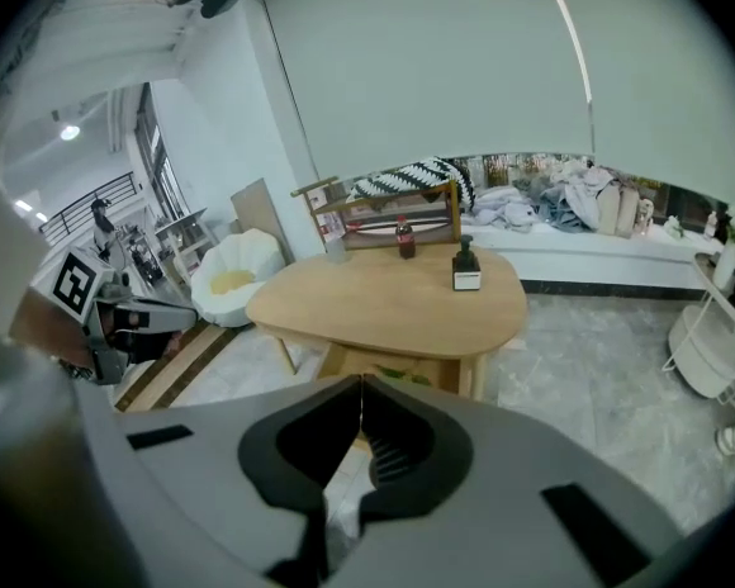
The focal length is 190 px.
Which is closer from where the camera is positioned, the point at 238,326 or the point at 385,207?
the point at 385,207

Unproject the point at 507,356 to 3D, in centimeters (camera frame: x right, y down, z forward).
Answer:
(61.3, 28.2, 72.3)

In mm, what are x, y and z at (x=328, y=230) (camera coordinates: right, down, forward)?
(-284, -468, 1345)

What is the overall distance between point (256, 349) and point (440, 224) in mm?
1382

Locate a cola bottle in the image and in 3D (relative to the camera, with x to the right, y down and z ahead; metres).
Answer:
[404,238], at (0.128, -0.188, 0.635)

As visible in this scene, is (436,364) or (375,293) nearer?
(436,364)

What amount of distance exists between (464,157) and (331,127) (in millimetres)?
855

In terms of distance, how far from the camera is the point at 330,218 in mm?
1276

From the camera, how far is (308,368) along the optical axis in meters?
0.96

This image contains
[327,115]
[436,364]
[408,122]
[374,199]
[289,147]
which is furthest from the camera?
[289,147]

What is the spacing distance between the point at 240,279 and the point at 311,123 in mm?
1314

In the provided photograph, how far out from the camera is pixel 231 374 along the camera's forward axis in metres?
1.03

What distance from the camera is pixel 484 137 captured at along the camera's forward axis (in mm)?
714

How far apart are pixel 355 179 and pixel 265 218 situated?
0.86 m

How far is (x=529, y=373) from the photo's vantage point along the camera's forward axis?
62.6cm

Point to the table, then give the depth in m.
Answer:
(387, 299), 0.532 m

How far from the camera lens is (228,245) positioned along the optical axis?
4.982 ft

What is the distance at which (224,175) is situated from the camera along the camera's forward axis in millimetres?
1378

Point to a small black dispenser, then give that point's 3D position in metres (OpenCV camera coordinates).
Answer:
[468,268], at (0.245, -0.061, 0.434)

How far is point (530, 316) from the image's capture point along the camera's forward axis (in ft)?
2.74
